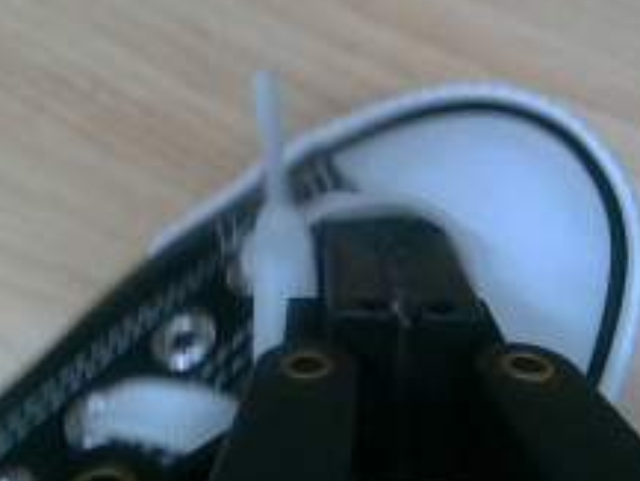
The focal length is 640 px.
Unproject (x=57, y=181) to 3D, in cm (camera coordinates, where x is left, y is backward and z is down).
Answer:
(6.5, -15.7, -1.5)

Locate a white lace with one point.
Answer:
[272,237]

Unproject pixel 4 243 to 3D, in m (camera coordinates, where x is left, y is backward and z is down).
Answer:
(0.076, -0.153, 0.001)

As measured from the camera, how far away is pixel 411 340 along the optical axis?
80 millimetres

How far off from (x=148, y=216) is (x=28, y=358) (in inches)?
1.67

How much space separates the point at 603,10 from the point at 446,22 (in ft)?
0.15

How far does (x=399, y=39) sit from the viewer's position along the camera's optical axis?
0.17 m

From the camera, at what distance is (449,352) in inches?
3.15

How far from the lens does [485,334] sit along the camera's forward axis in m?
0.08

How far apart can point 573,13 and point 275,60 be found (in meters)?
0.08

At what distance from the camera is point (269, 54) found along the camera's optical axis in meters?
0.17

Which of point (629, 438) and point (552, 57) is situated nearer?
point (629, 438)

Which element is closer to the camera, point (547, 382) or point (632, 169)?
point (547, 382)

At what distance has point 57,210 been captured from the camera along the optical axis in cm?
15.5

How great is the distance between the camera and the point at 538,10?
17.7 centimetres

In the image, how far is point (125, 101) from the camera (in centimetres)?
16.4

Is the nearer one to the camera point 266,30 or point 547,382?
point 547,382
